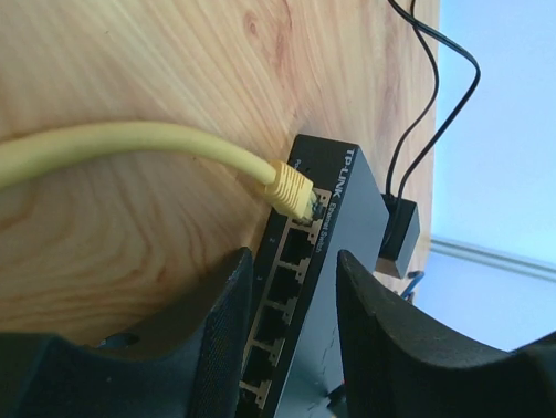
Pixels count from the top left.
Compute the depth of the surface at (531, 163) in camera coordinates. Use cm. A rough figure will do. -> about 55 cm
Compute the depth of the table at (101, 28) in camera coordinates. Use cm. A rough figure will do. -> about 8 cm
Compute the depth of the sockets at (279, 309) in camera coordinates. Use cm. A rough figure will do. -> about 15 cm
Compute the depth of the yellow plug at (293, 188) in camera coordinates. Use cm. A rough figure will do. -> about 14 cm
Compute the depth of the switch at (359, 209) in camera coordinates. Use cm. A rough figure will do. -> about 18 cm
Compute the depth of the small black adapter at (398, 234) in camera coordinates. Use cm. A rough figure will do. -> about 29 cm
